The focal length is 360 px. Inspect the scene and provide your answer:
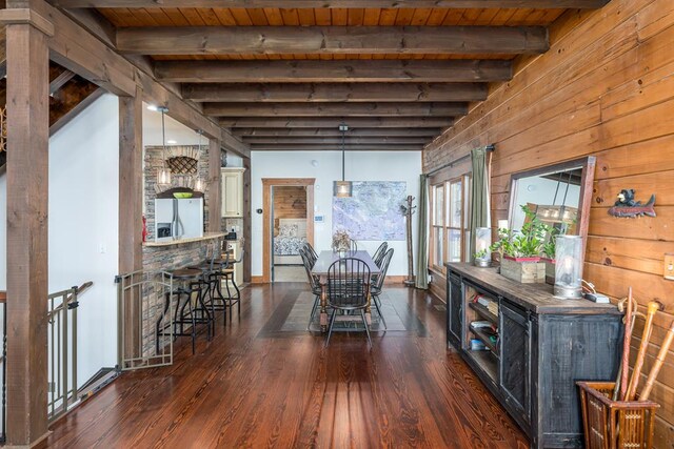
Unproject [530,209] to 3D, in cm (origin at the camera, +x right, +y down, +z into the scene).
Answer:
(160, -12, 297)

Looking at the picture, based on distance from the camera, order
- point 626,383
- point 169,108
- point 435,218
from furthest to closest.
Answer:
point 435,218 → point 169,108 → point 626,383

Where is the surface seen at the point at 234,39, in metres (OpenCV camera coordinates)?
(-0.83, -1.50, 2.90)

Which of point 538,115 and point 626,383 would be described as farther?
point 538,115

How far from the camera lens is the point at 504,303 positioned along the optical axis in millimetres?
2463

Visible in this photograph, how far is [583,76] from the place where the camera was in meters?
2.43

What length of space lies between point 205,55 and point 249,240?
4363 millimetres

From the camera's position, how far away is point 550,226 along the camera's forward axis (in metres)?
2.70

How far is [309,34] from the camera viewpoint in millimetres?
2904

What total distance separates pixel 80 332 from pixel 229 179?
3890mm

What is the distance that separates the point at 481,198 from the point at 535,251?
1395mm

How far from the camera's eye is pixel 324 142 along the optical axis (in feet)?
22.0

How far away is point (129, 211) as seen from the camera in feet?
10.6

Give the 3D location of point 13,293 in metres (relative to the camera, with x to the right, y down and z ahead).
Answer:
(-1.92, 0.41, 2.12)

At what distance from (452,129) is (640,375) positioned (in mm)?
4118

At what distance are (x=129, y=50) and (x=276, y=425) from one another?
10.1ft

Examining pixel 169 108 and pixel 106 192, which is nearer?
pixel 106 192

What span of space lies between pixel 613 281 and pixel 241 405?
2.60m

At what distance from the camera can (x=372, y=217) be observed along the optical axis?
7.28 metres

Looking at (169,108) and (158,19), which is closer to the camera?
(158,19)

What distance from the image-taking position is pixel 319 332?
4.16 metres

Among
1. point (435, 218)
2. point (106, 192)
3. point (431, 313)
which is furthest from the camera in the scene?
point (435, 218)

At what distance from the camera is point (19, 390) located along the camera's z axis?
209 centimetres
